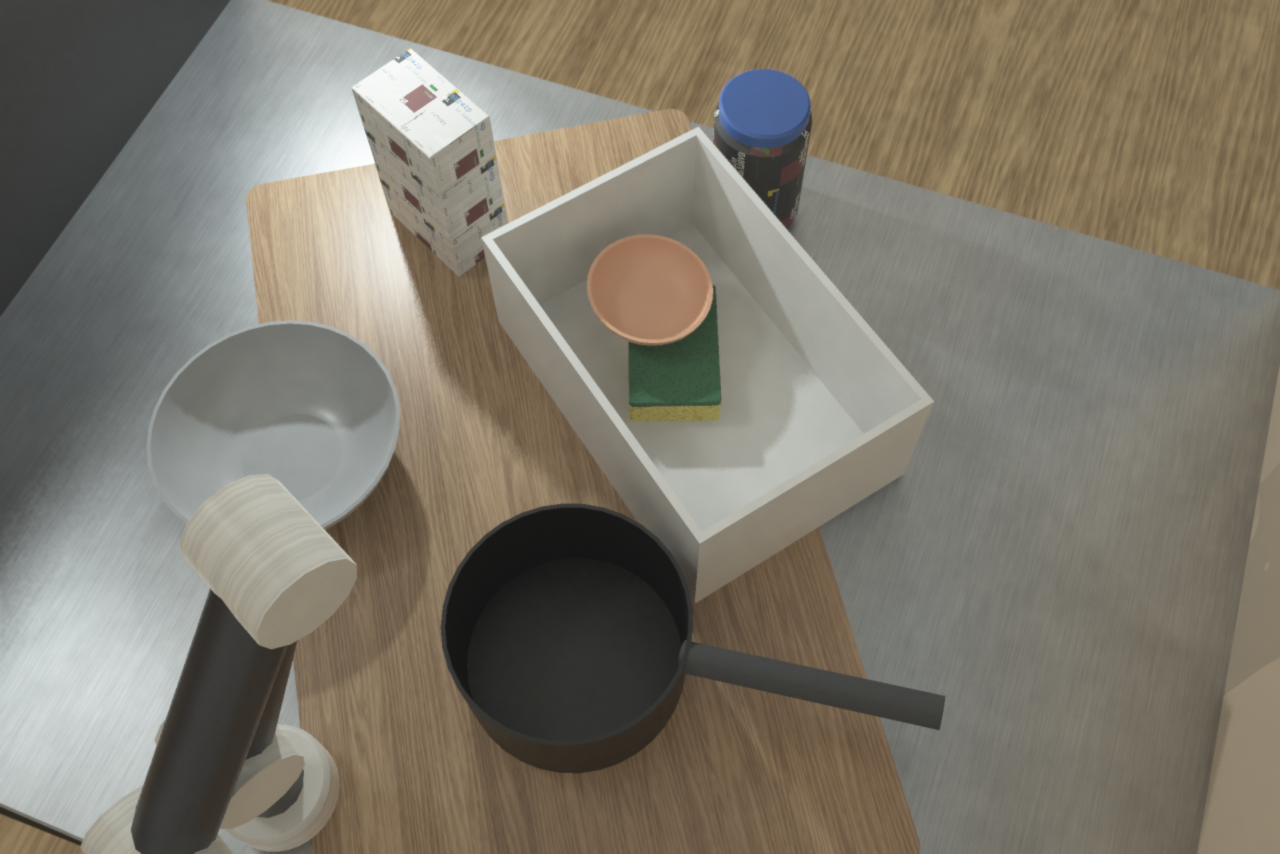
<question>Could you estimate how far the bowl located at (649,289) is from the camera? [m] Return JSON.</question>
<answer>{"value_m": 1.023}</answer>
<question>How far is the pot located at (604,643) from where the picture was taken? [m] Return JSON.</question>
<answer>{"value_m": 0.924}</answer>
<question>Depth reading at the spot at pixel (651,377)? [m] Return JSON.</question>
<answer>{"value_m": 0.993}</answer>
